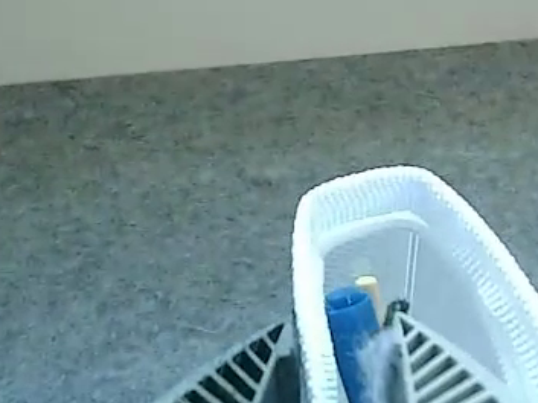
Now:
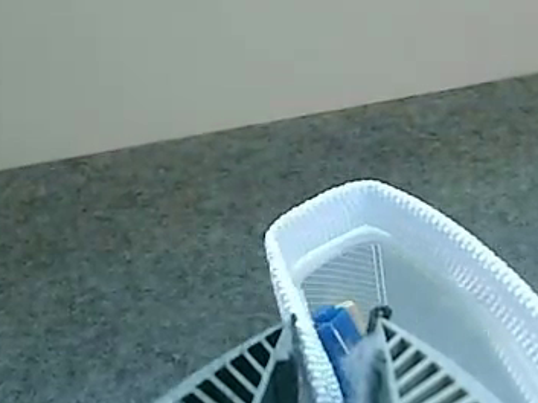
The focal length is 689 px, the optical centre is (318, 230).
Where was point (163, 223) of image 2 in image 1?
[152, 158]
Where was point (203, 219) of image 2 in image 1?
[193, 157]
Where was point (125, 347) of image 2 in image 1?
[108, 281]
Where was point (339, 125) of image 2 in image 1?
[337, 74]
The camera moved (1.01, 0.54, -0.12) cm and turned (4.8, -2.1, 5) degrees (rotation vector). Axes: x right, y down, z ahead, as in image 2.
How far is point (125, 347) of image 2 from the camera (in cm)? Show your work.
Match in image 1: (108, 281)
Lens distortion: small
Without the rotation = (108, 281) rotated by (-4.8, 2.1, -5) degrees = (141, 356)
Disparity in x = 141 - 125 = 16 px
Pixels from centre = 141 - 318 = -177 px
Depth = (focal length * move right - pixels from centre * move ahead) / disparity = (689 * 1.01 - (-177) * (-0.12)) / 16 = (695.89 - 21.24) / 16 = 674.65 / 16 = 42.2 cm
